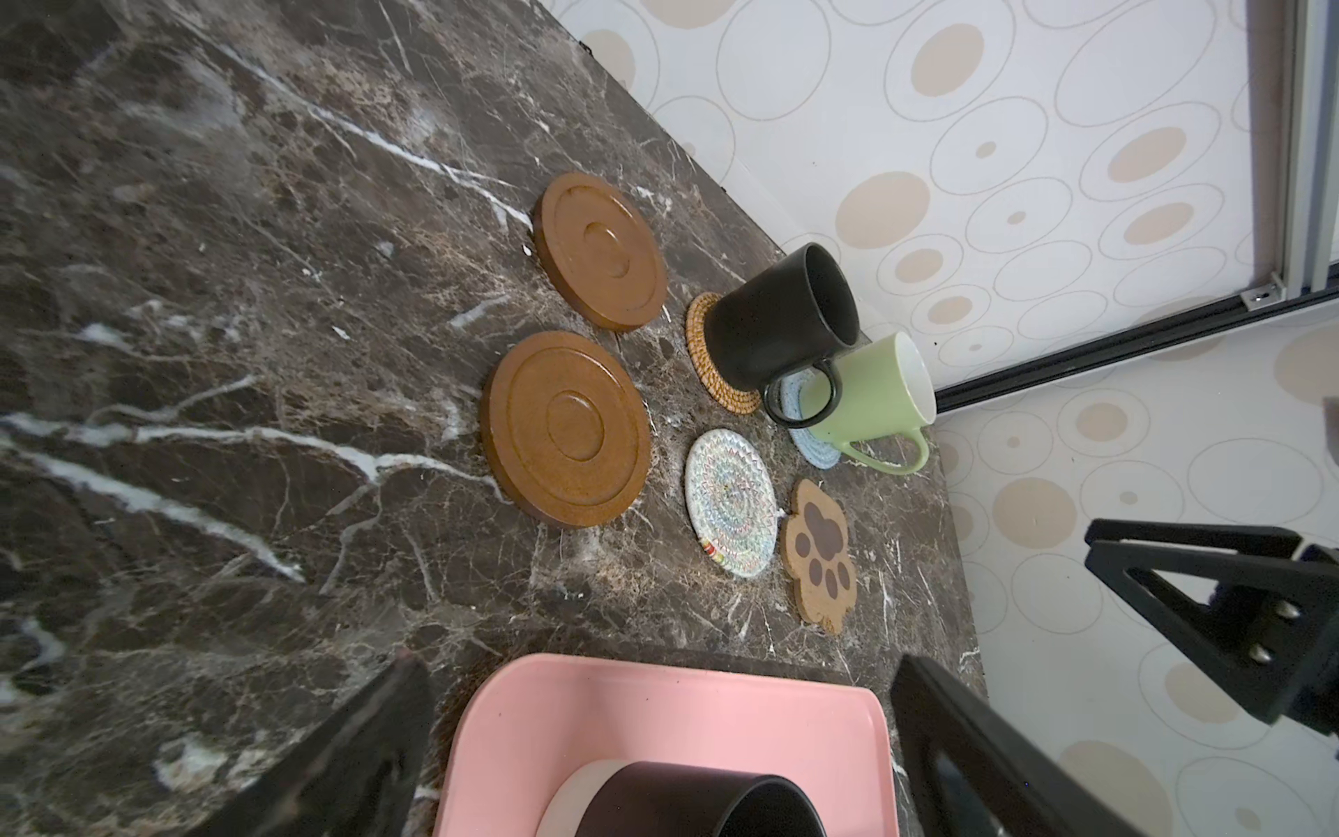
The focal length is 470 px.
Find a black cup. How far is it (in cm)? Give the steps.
Pixel: (778, 326)
Opposite edges: (730, 385), (855, 305)
Size in pixels = sqrt((855 - 730)^2 + (385 - 305)^2) = 148 px
Real size ≈ 11.6 cm
Depth = focal length * real size / size in pixels = 470 * 11.6 / 148 = 36.8 cm
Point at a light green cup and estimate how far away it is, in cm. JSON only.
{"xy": [886, 405], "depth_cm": 40.8}
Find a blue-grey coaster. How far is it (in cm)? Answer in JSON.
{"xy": [820, 455], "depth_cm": 47.8}
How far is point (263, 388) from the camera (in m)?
0.18
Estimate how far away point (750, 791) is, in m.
0.17
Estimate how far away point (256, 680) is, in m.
0.16
